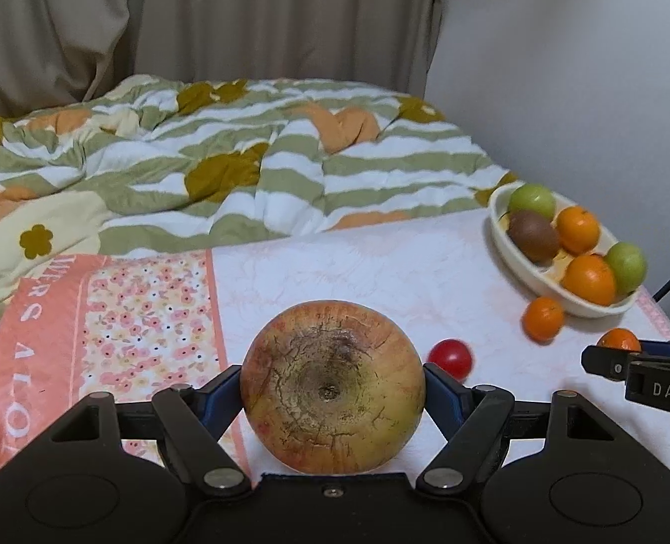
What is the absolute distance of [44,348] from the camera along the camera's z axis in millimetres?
207

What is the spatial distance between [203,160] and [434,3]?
104.1 centimetres

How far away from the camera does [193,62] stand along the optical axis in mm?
1115

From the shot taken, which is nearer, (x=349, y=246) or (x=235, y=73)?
(x=349, y=246)

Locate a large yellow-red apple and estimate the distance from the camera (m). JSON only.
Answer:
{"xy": [333, 388], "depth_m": 0.120}

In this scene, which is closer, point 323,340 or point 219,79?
point 323,340

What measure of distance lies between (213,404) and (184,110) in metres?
0.991

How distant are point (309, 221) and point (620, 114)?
2.570 ft

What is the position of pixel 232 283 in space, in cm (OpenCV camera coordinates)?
(-8.0, 0.9, 28.4)

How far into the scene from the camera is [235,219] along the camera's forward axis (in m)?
0.542

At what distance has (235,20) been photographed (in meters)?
1.040

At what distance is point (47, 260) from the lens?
0.490 metres

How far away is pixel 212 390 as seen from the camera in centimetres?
11.7

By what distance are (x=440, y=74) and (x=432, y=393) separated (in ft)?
4.558

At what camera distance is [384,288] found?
0.993ft

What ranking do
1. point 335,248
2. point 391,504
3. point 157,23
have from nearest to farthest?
point 391,504 → point 335,248 → point 157,23

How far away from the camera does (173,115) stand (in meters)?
0.876

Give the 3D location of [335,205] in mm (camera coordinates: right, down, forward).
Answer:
(1, -124, 693)
